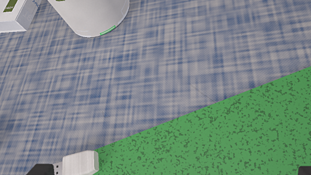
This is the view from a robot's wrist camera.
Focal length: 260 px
how far away is the plug @ [76, 166] from the camera in this shot
(in centimeters) Round it. Reply in plain English. The plug @ [76, 166] sits 20 cm from the camera.
Which would the camera see as farther away: the surface at [298, 18] or the surface at [264, 126]? Reply in plain English. Looking at the surface at [298, 18] and the surface at [264, 126], the one further back is the surface at [298, 18].
Depth reading at the surface at [218, 124]? (in centimeters) Round it. Reply in plain English. Relative to the camera, the surface at [218, 124] sits at a depth of 20 cm.
How far off is the surface at [218, 124] from the plug @ [76, 166]? (in centimeters) Round it. Reply in plain English. The straight-line distance between the plug @ [76, 166] and the surface at [218, 124] is 12 cm.
Find out if the surface at [92, 32] is farther than 10 cm from the camera
Answer yes or no. Yes
